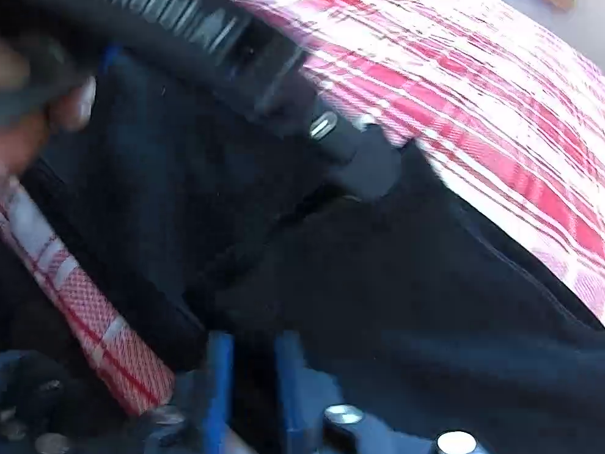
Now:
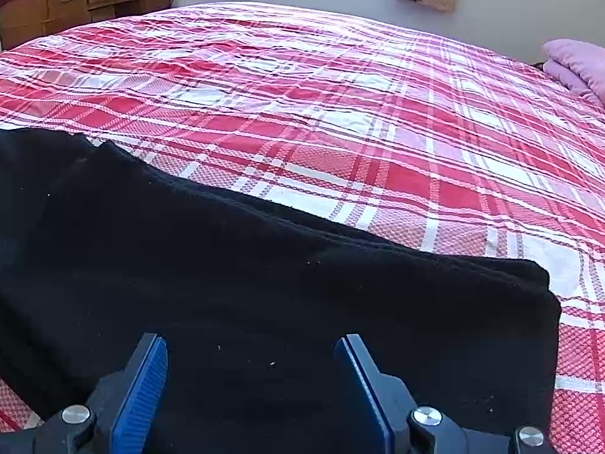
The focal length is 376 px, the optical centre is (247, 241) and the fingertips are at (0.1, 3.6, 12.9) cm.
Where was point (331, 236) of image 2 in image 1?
[527, 275]
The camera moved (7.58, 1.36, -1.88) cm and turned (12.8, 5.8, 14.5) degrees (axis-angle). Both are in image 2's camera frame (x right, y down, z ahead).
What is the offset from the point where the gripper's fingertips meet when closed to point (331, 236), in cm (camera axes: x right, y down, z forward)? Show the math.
Same point in image 1: (527, 275)
Lens distortion: too large to triangulate
Estimated depth ≈ 17.0 cm
Right of the camera = (x − centre x) × depth ÷ focal length = (331 − 247) × 17.0 ÷ 376 = 3.8 cm
Down from the camera = (y − centre y) × depth ÷ focal length = (236 − 241) × 17.0 ÷ 376 = -0.2 cm
Offset = (right, down, depth) − fingertips = (3.8, -0.2, 17.0) − (0.1, 3.6, 12.9) = (3.7, -3.8, 4.1) cm
Would closing now pinch that exact spot? no
